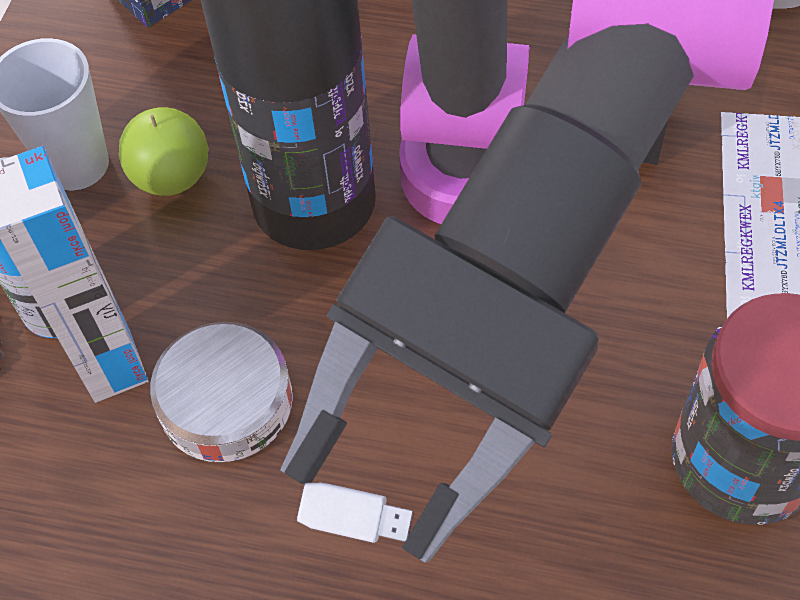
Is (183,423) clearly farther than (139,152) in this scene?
No

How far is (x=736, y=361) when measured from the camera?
62.2 centimetres

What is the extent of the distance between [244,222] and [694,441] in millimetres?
346

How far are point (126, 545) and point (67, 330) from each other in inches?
5.33

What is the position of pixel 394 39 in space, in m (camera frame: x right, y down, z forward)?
(-0.004, -0.200, 0.921)

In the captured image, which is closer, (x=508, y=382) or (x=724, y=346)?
(x=508, y=382)

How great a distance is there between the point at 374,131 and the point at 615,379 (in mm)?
259

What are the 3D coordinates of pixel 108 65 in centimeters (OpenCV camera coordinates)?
(-22.3, -18.0, 91.8)

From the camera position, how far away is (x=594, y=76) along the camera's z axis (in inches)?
18.06

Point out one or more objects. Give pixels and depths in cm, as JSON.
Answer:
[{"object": "box", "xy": [65, 275], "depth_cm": 65.2}, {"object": "USB stick", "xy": [352, 513], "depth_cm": 46.6}]

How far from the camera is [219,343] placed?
2.456 ft

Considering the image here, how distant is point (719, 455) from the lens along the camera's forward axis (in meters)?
0.655

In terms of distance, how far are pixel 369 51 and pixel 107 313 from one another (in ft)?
1.082

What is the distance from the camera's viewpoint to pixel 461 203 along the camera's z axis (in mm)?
466

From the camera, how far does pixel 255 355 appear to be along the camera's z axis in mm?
743

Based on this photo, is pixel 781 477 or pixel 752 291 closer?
pixel 781 477

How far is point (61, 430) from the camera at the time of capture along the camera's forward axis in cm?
76.1

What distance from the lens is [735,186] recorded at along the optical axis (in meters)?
0.838
